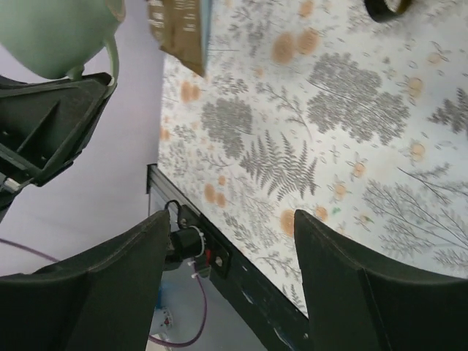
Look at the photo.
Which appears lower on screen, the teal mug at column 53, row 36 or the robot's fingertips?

the robot's fingertips

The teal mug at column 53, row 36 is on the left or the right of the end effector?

left

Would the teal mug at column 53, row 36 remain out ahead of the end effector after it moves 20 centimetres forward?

nope

